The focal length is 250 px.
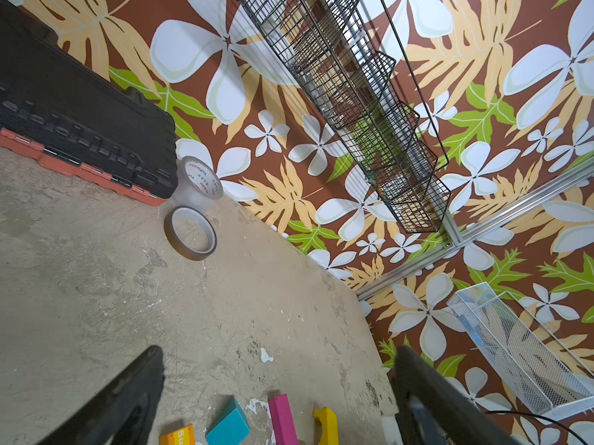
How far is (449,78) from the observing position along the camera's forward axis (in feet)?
1.785

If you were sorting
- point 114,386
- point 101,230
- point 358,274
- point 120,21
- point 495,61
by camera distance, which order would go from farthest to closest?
point 358,274
point 495,61
point 120,21
point 101,230
point 114,386

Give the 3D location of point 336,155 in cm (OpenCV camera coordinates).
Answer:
(9.5, -15.4, 62.1)

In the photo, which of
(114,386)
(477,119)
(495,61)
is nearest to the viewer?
(114,386)

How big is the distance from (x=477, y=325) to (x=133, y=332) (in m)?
0.808

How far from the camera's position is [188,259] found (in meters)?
0.378

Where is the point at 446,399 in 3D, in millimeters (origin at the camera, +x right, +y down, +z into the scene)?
(40, 45, 72)

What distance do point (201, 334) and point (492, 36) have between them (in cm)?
71.4

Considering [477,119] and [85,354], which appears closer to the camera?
[85,354]

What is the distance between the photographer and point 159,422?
0.782 feet

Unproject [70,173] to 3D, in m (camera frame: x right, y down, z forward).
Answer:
(-0.276, -0.056, 0.283)

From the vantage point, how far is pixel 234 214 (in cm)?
56.2

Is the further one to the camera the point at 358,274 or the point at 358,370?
the point at 358,274

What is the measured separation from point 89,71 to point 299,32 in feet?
1.104

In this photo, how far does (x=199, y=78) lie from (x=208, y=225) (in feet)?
0.859

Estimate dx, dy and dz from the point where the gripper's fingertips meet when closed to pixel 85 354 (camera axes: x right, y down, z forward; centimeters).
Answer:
(-18.8, 6.4, 12.3)

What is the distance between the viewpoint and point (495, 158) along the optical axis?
712 mm

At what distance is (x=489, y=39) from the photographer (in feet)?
1.668

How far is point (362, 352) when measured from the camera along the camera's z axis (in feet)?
2.403

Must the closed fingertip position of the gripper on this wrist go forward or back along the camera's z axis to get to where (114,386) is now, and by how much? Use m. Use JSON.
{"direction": "back", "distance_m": 0.026}

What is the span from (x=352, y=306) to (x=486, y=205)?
516 mm

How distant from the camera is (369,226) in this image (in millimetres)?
806

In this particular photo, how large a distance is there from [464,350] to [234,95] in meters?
0.887

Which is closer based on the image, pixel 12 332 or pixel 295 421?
pixel 12 332

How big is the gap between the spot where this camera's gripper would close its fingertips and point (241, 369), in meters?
0.306

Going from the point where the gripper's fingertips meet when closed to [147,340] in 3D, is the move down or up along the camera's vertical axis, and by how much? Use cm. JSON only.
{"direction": "down", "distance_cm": 7.4}

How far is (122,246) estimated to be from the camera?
0.301 metres
